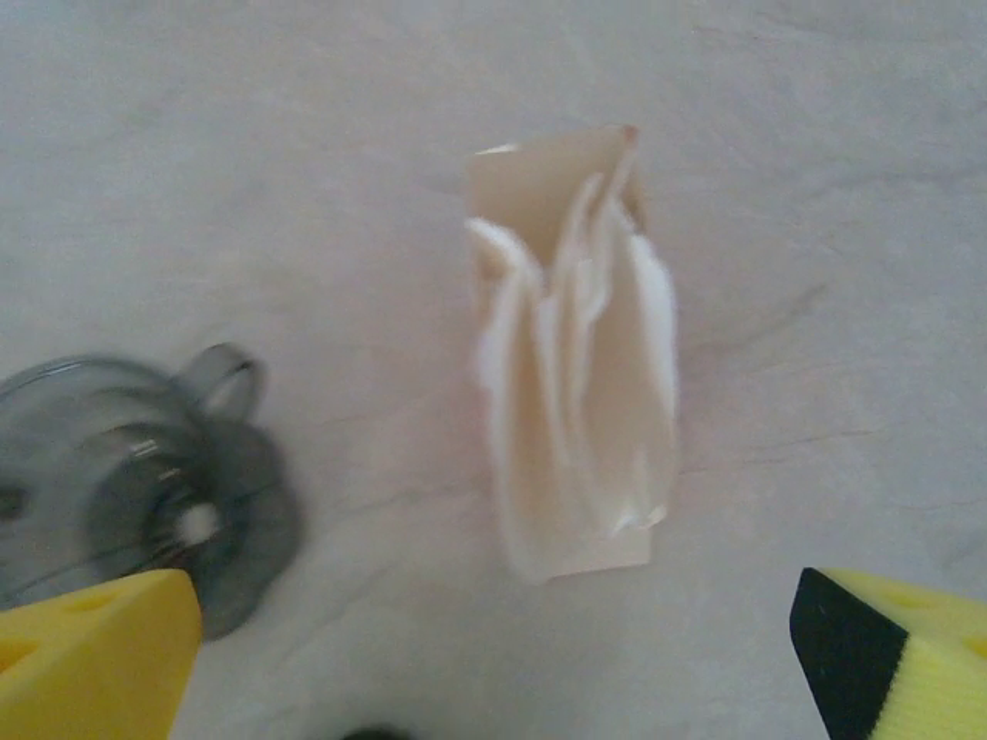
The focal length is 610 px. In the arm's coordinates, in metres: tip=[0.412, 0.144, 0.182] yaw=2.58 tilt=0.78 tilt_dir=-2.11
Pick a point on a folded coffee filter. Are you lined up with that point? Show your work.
Folded coffee filter: pixel (574, 355)
Spot straight below the gripper: (505, 582)
Offset right in the picture ~ 0.022 m
Offset up in the picture ~ 0.064 m
Picture right, in the arm's axes = (cos(yaw), sin(yaw)) = (cos(2.58), sin(2.58)) = (-0.846, 0.533)
Picture up, in the arm's axes = (-sin(yaw), cos(yaw)) = (-0.533, -0.846)
Move = offset right * picture right + offset up * picture up = 0.022 * (-0.846, 0.533) + 0.064 * (-0.533, -0.846) = (-0.053, -0.042) m
Goal = tip + move = (0.412, 0.144) + (-0.053, -0.042) = (0.359, 0.102) m
Length of the move = sqrt((-0.053)**2 + (-0.042)**2) = 0.068 m
Lined up (within 0.02 m)? 0.068 >= 0.02, so no
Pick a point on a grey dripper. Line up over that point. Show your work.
Grey dripper: pixel (131, 464)
Spot straight below the gripper: (505, 582)
Offset right in the picture ~ -0.145 m
Offset up in the picture ~ 0.045 m
Picture right, in the arm's axes = (cos(yaw), sin(yaw)) = (cos(2.58), sin(2.58)) = (-0.846, 0.533)
Picture up, in the arm's axes = (-sin(yaw), cos(yaw)) = (-0.533, -0.846)
Move = offset right * picture right + offset up * picture up = -0.145 * (-0.846, 0.533) + 0.045 * (-0.533, -0.846) = (0.099, -0.115) m
Goal = tip + move = (0.412, 0.144) + (0.099, -0.115) = (0.511, 0.029) m
Length of the move = sqrt(0.099**2 + (-0.115)**2) = 0.152 m
Lined up to begin with (within 0.02 m)? 0.152 >= 0.02, so no
